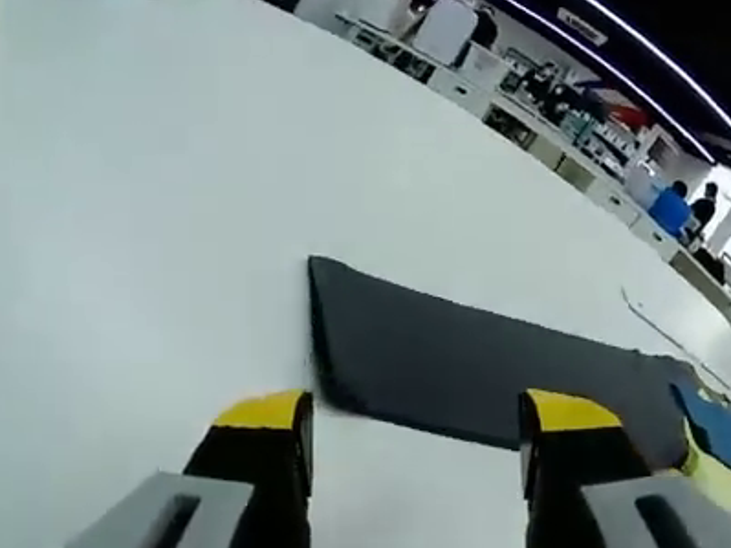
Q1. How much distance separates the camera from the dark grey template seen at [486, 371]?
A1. 20.2 cm

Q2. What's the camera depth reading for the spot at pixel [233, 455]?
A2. 7.9 cm

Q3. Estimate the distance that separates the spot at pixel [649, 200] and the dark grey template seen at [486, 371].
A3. 284.7 cm

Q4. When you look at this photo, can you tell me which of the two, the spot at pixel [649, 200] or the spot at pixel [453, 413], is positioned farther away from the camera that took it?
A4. the spot at pixel [649, 200]

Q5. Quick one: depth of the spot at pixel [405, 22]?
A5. 202.6 cm

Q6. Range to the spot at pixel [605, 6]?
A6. 304.6 cm

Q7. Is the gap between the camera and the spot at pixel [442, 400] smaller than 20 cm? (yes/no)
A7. yes

